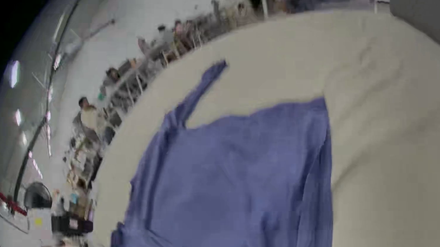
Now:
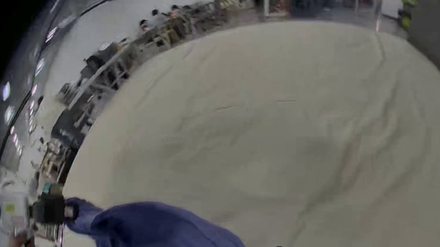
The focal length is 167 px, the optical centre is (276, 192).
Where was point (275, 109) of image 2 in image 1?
[272, 70]
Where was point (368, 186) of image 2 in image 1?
[341, 93]
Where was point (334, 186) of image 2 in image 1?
[315, 96]
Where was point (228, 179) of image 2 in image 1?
[242, 109]
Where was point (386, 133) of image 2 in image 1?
[354, 67]
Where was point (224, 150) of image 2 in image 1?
[239, 97]
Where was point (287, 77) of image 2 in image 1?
[280, 53]
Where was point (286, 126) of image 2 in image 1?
[280, 76]
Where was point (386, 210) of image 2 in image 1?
[357, 104]
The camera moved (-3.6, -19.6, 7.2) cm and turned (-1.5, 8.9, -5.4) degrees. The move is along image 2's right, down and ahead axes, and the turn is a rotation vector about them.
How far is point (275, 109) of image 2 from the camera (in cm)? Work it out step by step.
Match in image 1: (272, 70)
Lens distortion: too large to triangulate
Depth by eye ≈ 31.7 cm
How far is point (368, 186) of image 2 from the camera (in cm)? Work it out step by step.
Match in image 1: (341, 93)
Lens distortion: too large to triangulate
Depth by eye ≈ 23.8 cm
